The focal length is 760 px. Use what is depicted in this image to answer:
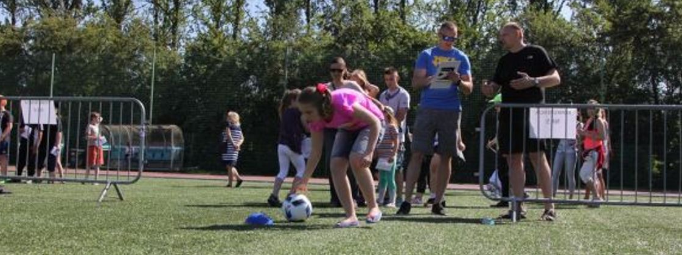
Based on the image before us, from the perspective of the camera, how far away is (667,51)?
2250 centimetres

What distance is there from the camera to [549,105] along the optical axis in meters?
6.93

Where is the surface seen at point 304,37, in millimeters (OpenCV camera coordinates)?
(-1518, -3758, 31583)

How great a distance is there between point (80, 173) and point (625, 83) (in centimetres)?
1558

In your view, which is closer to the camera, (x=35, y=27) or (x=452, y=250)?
(x=452, y=250)

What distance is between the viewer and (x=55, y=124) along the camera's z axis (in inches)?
410

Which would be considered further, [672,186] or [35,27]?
[35,27]

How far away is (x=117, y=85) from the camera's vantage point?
82.5 ft

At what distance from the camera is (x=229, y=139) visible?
13746 millimetres

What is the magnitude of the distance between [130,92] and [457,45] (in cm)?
1191

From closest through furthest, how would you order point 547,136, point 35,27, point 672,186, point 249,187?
point 547,136
point 249,187
point 672,186
point 35,27

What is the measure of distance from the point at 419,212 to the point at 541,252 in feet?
10.0

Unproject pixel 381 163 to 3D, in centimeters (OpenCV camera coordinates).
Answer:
(42, 36, 774)

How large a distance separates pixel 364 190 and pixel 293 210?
654 millimetres

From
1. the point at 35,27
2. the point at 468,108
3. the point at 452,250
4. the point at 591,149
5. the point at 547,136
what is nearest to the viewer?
the point at 452,250

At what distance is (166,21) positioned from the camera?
4233 cm

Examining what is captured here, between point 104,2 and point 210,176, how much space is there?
2550cm

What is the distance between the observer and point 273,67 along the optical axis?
25.0m

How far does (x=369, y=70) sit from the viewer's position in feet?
77.4

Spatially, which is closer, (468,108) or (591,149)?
(591,149)

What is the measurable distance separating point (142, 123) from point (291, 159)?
176 cm

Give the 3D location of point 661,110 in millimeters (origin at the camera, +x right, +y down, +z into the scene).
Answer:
(3268, -177, 7732)

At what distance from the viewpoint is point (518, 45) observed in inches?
266
